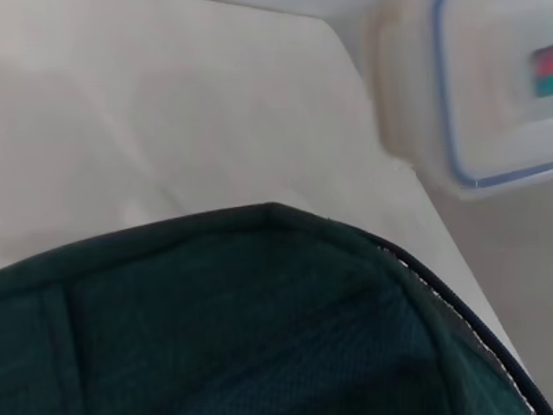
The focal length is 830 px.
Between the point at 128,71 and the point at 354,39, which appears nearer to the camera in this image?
the point at 128,71

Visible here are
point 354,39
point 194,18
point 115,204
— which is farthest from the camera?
point 354,39

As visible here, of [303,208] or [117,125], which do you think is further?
[303,208]

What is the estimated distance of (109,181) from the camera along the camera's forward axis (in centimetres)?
48.2

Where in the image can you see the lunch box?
(545,65)

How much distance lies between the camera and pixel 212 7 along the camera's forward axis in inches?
26.65

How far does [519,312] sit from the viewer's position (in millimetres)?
1565

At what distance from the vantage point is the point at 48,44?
494mm

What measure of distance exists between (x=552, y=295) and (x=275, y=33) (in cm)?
98.5

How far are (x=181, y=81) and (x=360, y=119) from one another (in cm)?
26.6

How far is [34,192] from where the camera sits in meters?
0.433

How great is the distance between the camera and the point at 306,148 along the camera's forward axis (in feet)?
2.287

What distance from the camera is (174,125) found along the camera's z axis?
1.840 feet

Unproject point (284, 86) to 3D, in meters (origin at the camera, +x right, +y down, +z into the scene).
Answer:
(0.007, -0.104, 0.716)

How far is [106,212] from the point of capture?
1.540 ft

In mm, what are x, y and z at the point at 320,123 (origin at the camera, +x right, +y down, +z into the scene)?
(39, -75, 740)

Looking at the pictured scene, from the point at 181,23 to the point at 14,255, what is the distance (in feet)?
0.919

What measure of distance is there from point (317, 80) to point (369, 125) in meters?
0.080
